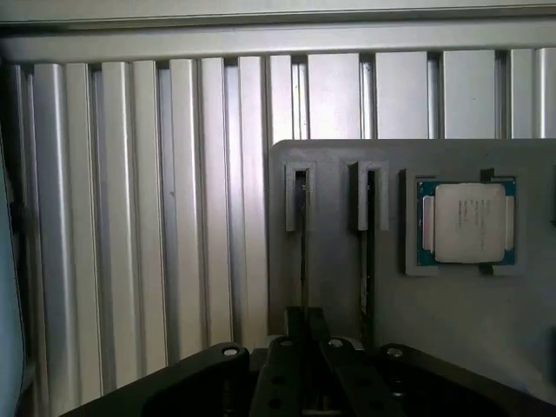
Check whether the distance from the camera to pixel (313, 321) exceeds 9 cm.
yes
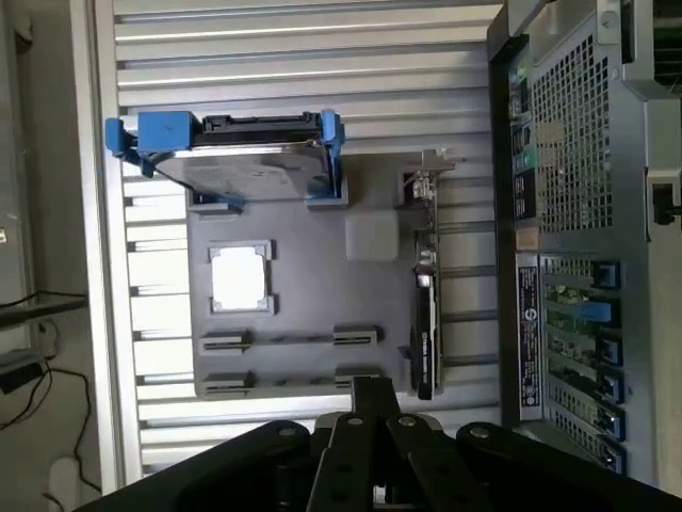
Check whether the distance from the camera to pixel (482, 40) exceeds 20 cm.
yes
